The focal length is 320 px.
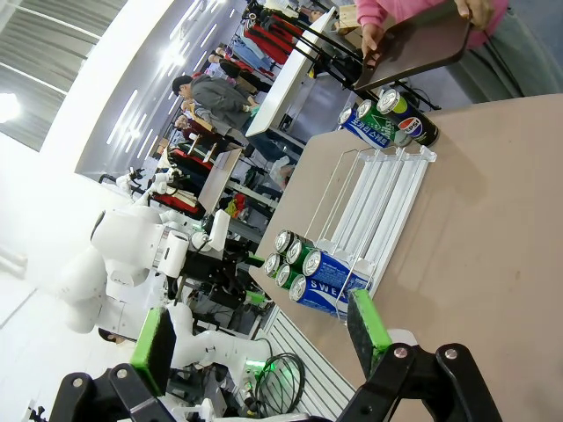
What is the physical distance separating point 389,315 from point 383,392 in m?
0.50

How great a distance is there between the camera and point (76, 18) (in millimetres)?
3566

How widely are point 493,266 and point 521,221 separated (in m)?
0.08

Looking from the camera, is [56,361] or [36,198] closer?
[56,361]

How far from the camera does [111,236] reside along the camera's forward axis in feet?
1.65

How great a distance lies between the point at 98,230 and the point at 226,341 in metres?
0.68

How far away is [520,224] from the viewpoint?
0.37 metres

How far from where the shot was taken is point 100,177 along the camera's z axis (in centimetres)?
452.4

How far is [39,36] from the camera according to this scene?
3.36 m

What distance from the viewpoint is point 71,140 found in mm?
3774

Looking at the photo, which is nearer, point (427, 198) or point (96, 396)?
point (96, 396)

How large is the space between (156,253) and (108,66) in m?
4.70

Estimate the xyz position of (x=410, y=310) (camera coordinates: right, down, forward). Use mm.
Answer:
(216, 155, 496)

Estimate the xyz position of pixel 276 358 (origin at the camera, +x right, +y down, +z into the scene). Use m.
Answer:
(-0.018, 0.468, 1.007)

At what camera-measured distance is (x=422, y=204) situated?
572mm

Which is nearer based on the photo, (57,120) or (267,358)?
(267,358)

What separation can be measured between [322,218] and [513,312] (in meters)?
0.61

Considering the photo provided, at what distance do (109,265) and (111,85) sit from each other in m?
4.52

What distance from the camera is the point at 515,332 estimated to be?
12.43 inches

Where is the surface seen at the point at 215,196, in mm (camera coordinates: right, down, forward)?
(-550, -186, 2617)

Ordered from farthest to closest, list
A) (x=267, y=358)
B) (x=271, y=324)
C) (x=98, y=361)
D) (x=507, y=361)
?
(x=98, y=361) → (x=271, y=324) → (x=267, y=358) → (x=507, y=361)

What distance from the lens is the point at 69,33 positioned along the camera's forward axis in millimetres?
3573

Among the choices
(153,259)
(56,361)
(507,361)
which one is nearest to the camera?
(507,361)
